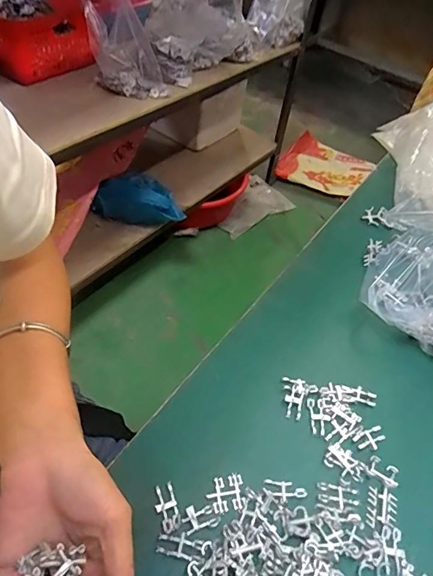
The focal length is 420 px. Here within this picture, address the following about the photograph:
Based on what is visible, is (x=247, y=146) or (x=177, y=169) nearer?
(x=177, y=169)

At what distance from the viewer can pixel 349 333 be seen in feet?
1.52

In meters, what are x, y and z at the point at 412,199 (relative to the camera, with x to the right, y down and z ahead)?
(0.276, -0.125, 0.588)

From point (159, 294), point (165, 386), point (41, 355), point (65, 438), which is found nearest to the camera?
point (65, 438)

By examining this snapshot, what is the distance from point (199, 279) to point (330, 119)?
139.7cm

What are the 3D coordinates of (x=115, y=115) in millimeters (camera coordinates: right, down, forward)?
(-255, -435, 1055)

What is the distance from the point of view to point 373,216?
1.916 feet

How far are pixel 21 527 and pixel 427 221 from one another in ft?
1.80

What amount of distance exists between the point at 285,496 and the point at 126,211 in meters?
1.06

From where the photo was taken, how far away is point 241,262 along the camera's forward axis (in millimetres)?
1516

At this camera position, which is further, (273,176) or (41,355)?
(273,176)

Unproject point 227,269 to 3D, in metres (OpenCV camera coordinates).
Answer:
(0.040, -0.067, 1.493)

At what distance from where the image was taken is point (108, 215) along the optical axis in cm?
127.2

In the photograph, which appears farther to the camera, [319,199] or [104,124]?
[319,199]

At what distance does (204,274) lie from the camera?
1473 millimetres

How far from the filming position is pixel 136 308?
1348mm

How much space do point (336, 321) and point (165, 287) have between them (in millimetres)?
998

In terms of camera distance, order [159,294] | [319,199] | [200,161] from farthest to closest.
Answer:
[319,199] → [200,161] → [159,294]

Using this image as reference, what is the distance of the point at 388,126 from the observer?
804 millimetres

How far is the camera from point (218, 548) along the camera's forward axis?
0.30 meters

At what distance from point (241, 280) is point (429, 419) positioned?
3.482 feet

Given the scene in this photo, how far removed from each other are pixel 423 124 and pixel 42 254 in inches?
24.51

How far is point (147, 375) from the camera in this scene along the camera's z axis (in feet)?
3.81
